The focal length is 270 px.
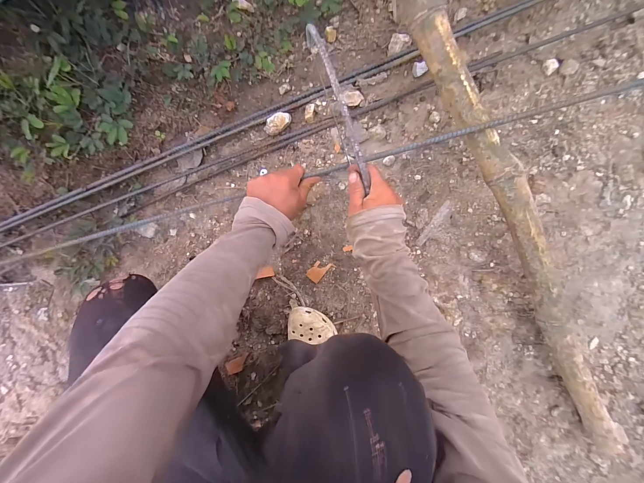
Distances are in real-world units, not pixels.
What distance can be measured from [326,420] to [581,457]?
774mm

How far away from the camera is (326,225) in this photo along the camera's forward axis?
1.927 feet

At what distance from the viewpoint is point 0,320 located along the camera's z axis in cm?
64.3

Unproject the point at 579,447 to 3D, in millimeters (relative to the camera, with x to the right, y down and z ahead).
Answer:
(567, 454, 596)

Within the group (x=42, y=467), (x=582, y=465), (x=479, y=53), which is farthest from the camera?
(x=582, y=465)

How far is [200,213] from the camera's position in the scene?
2.003 ft

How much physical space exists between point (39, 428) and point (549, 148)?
83.0cm

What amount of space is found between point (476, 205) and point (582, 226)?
211mm

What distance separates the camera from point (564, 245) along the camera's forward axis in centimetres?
56.5

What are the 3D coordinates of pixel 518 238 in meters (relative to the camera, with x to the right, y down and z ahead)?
(0.343, -0.006, 0.472)

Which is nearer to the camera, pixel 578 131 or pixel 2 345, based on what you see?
pixel 578 131

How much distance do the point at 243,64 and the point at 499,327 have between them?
781mm

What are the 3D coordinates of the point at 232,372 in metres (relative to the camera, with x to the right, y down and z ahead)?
(-0.216, 0.316, 0.655)

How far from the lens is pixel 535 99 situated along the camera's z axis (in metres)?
0.56

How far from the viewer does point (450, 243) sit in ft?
1.94

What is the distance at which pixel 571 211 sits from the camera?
1.828 feet

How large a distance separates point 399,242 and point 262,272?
0.35 meters

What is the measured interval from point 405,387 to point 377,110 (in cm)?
51.1

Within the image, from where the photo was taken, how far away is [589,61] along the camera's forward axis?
0.55 metres

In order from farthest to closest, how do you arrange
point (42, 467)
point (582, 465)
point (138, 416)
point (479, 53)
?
point (582, 465) > point (479, 53) > point (138, 416) > point (42, 467)

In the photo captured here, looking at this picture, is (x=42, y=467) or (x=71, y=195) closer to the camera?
(x=42, y=467)

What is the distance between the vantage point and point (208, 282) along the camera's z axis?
0.33 m
